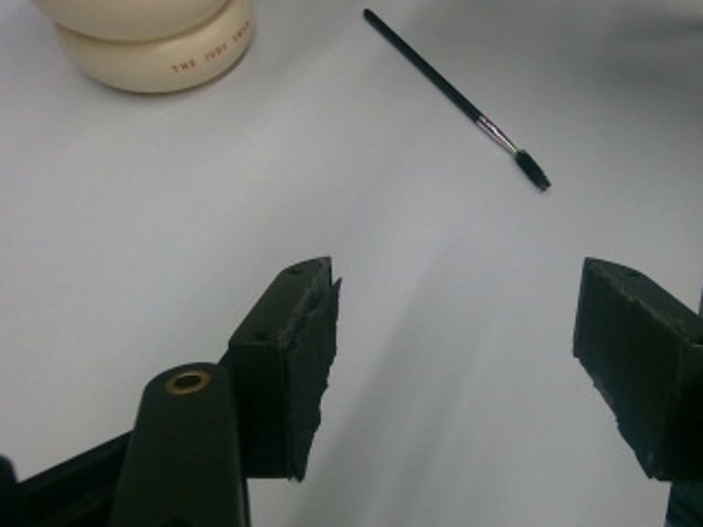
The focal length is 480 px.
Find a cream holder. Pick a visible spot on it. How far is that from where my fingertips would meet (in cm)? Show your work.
Where the fingertips would meet: pixel (456, 295), depth ~ 11.4 cm
Cream holder: pixel (168, 64), depth ~ 24.2 cm
Ahead = object depth - fingertip depth = 24.2 - 11.4 = 12.8 cm
Right of the fingertips ~ -13.6 cm
Down from the fingertips ~ -10.9 cm
Straight-line distance = sqrt(ahead**2 + right**2 + down**2) = sqrt(12.8**2 + (-13.6)**2 + (-10.9)**2) = 21.6 cm
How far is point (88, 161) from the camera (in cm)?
23.9
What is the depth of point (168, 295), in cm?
21.1
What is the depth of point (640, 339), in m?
0.081
